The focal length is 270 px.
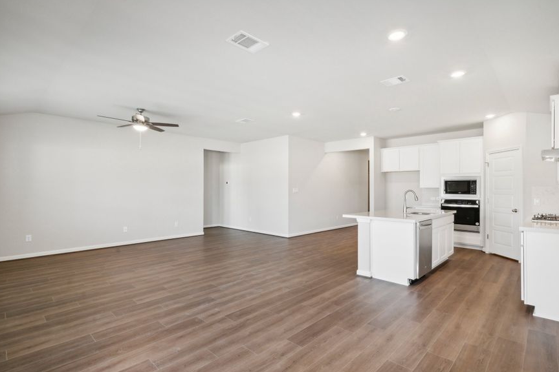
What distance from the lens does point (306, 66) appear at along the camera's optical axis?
122 inches

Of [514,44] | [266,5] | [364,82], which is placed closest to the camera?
[266,5]

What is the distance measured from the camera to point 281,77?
11.2 feet

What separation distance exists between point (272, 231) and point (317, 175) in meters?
2.14

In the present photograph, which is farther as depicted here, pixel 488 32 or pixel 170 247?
pixel 170 247

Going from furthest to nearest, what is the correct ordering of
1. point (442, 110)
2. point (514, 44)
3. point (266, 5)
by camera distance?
point (442, 110) > point (514, 44) > point (266, 5)

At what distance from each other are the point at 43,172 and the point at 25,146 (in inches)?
21.6

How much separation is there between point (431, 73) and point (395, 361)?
3.11m

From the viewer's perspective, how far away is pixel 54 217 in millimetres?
5488

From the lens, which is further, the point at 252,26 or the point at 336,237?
the point at 336,237

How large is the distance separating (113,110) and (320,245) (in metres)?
5.02

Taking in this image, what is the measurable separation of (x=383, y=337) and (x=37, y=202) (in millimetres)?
6457

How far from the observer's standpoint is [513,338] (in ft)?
7.73

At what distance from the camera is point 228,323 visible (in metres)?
2.66

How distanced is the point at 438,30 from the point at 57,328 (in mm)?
4458

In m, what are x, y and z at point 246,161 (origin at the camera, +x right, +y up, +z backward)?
(-1.02, 0.78, -8.43)

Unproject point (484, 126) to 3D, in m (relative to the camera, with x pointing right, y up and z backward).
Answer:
(4.32, 1.26, -5.58)

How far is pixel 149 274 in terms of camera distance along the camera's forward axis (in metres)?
4.19

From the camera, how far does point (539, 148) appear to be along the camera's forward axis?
4545 millimetres

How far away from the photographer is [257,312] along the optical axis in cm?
289

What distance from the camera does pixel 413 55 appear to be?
2797 mm

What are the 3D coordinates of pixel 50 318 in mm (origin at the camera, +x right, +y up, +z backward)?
(-2377, -1377, -2833)

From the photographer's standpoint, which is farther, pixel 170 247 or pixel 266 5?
pixel 170 247
